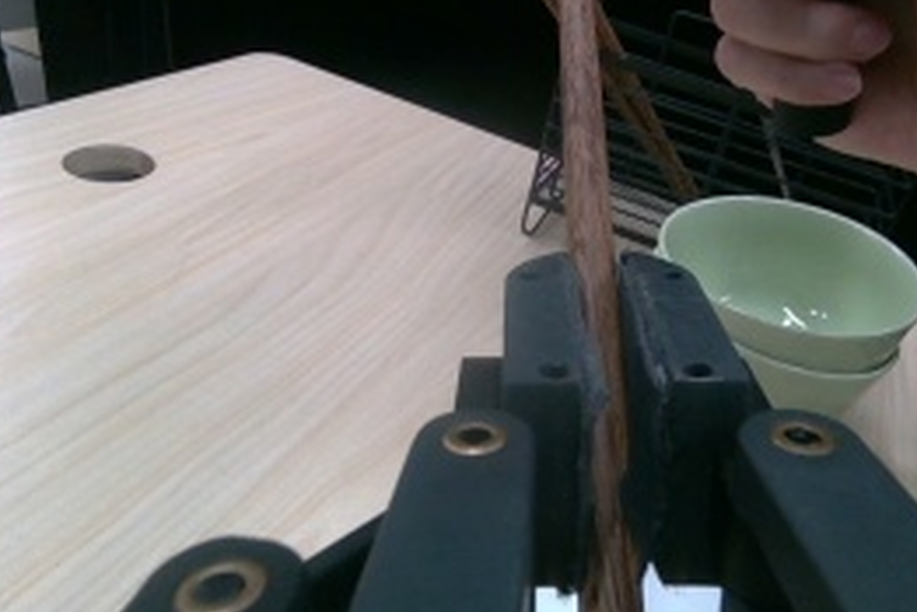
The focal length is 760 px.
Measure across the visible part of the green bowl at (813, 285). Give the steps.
Real size ≈ 11.9 cm
Edge pixels: (659, 232), (912, 326)
Size in pixels = √((912 - 659)² + (326 - 232)²) = 270 px
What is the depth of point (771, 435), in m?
0.072
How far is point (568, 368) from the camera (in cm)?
8.0
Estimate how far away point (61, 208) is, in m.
0.400
